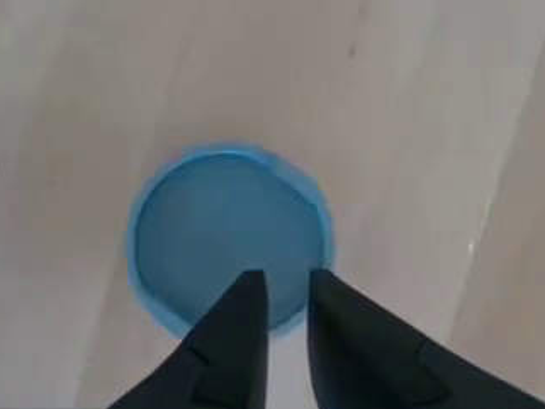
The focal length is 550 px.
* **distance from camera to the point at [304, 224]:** 0.17 m
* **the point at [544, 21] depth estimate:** 0.23 m
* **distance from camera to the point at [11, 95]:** 0.22 m
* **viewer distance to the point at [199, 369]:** 0.07 m
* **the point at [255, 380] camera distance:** 0.07 m
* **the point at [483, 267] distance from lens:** 0.23 m
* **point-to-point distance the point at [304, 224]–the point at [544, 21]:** 0.14 m
